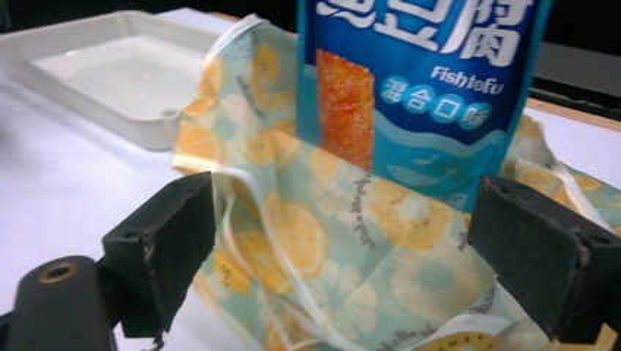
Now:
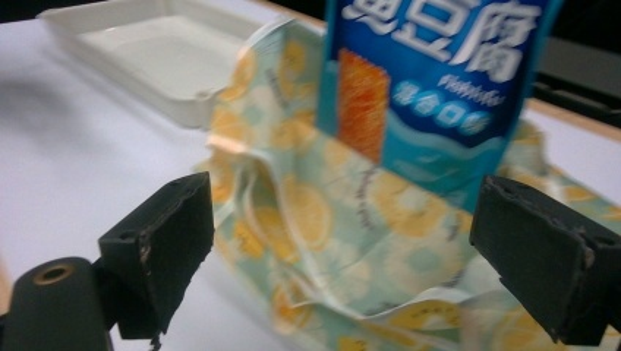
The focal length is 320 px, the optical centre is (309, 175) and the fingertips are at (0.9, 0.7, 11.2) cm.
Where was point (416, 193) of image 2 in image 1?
[417, 200]
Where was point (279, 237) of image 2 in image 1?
[267, 265]
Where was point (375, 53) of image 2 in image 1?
[356, 49]
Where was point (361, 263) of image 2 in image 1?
[364, 288]
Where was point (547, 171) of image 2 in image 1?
[551, 163]
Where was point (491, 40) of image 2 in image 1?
[483, 23]
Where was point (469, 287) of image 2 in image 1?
[504, 311]
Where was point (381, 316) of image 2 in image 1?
out of view
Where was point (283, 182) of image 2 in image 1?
[266, 201]
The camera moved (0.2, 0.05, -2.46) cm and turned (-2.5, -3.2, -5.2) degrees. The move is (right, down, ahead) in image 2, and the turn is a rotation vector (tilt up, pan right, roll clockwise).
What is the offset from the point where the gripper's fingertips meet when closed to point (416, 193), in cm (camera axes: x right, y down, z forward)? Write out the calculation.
Match in image 1: (417, 200)
Lens distortion: small
Corrected for the turn = (417, 200) rotated by (2.5, 3.2, 5.2) degrees = (435, 197)
Shift in x = 435 - 416 = 19 px
Pixels from centre = 435 - 309 = 126 px
Depth = (focal length * move right - pixels from centre * move ahead) / shift = (320 * 0.2 - 126 * (-2.46)) / 19 = (64 - (-309.96)) / 19 = 373.96 / 19 = 19.7 cm
Right of the camera = (x - centre x) * depth / focal length = (416 - 309) * 19.7 / 320 = 6.6 cm
Down from the camera = (y - centre y) * depth / focal length = (193 - 175) * 19.7 / 320 = 1.1 cm
From the fingertips = (right, down, depth) - fingertips = (6.6, 1.1, 19.7) - (0.9, 0.7, 11.2) = (5.7, 0.4, 8.5) cm
Is that point where the fingertips would close? no
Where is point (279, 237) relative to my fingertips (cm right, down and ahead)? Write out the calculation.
Match in image 1: (267, 265)
Lens distortion: small
Corrected for the turn = (267, 265) rotated by (2.5, 3.2, 5.2) degrees = (278, 246)
Shift in y = 246 - 237 = 9 px, too small to triangulate
Depth: about 18.9 cm
Right of the camera = (x - centre x) * depth / focal length = (279 - 309) * 18.9 / 320 = -1.8 cm
Down from the camera = (y - centre y) * depth / focal length = (237 - 175) * 18.9 / 320 = 3.7 cm
From the fingertips = (right, down, depth) - fingertips = (-1.8, 3.7, 18.9) - (0.9, 0.7, 11.2) = (-2.7, 3.0, 7.7) cm
Is that point where the fingertips would close? no
